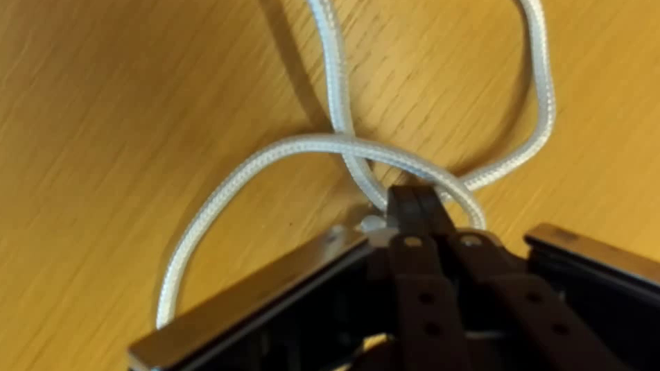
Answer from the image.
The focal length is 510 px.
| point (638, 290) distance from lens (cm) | 10.6 |
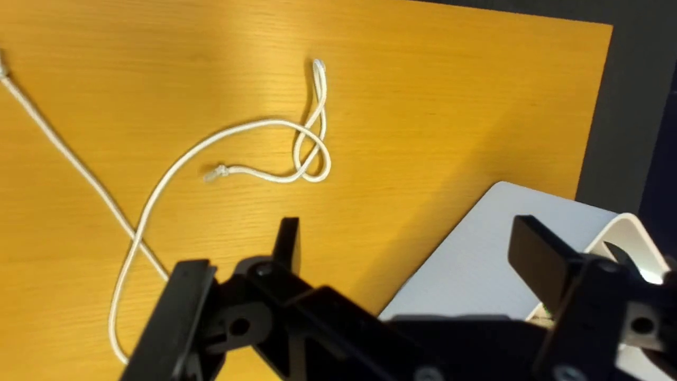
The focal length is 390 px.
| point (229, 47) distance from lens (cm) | 35.8 |
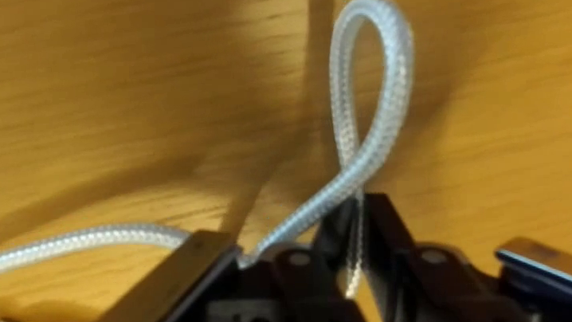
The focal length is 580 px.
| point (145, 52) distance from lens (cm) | 15.4 |
